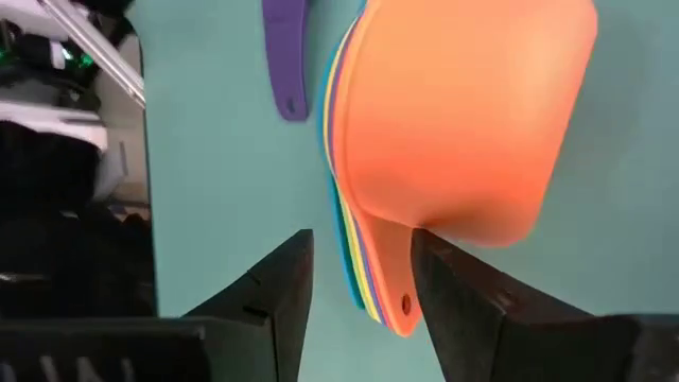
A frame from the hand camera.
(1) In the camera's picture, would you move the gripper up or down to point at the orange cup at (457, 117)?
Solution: up
